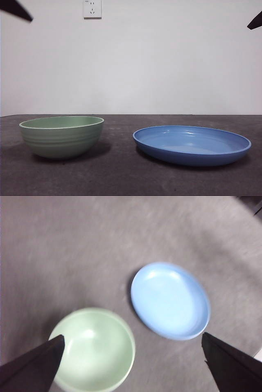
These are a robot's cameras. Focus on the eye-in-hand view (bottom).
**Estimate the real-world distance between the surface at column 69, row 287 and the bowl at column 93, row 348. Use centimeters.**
14.0 cm.

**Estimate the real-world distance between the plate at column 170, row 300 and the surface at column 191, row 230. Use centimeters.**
32.0 cm.

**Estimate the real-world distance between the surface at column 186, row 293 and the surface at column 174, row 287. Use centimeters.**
3.5 cm.

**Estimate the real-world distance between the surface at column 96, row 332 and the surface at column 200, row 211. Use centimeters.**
63.1 cm.

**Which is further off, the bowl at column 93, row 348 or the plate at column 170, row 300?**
The plate.

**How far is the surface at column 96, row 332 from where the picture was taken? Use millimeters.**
352 mm.

